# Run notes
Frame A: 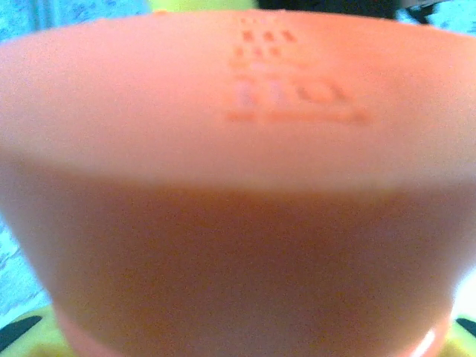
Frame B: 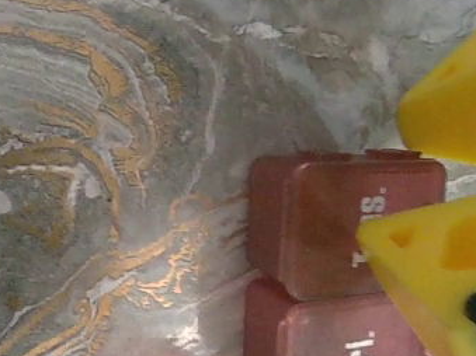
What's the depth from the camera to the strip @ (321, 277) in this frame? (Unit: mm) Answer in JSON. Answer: {"estimate_mm": 114}
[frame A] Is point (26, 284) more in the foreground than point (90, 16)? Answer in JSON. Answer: {"estimate": true}
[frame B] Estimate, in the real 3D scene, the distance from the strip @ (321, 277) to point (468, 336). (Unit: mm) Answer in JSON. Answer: {"estimate_mm": 39}
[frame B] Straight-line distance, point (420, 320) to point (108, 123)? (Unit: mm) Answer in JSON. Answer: {"estimate_mm": 69}
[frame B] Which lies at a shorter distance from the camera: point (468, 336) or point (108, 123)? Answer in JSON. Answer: {"estimate": "point (468, 336)"}
